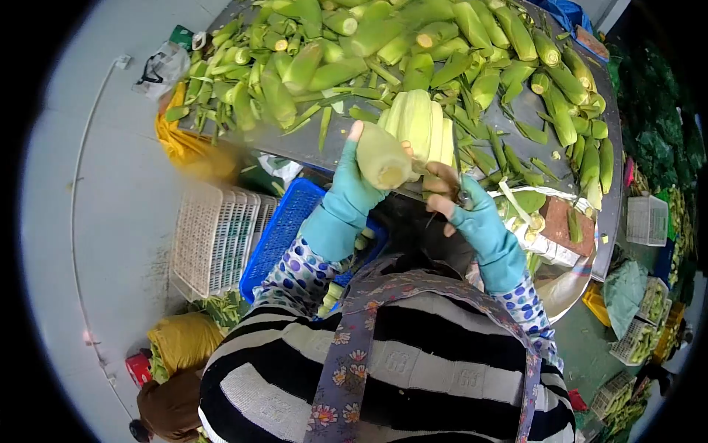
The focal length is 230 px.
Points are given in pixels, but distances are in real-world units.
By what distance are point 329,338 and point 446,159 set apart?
46.2cm

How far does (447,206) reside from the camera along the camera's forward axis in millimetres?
298

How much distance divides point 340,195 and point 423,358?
0.813 feet

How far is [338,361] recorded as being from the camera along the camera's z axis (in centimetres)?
15.1

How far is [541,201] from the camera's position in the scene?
459mm

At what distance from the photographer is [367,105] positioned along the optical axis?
0.599 m

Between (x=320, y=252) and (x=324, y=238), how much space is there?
0.023m

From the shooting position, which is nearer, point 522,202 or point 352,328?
point 352,328

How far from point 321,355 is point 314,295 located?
0.647ft

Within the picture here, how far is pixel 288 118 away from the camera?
0.632 m

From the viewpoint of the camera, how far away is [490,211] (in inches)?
11.26

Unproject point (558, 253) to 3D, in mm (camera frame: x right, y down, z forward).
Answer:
(584, 98, 500)

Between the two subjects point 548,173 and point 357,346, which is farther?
point 548,173

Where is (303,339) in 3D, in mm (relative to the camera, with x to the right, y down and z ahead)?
(-54, 102, 171)

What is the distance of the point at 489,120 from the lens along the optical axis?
0.538 metres

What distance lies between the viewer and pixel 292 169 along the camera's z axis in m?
1.331

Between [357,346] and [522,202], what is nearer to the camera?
[357,346]

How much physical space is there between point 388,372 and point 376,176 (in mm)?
227

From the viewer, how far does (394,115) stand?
1.540 ft

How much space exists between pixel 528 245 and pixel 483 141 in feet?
1.037

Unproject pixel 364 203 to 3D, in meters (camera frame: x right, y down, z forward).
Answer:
(-0.003, -0.028, 0.352)
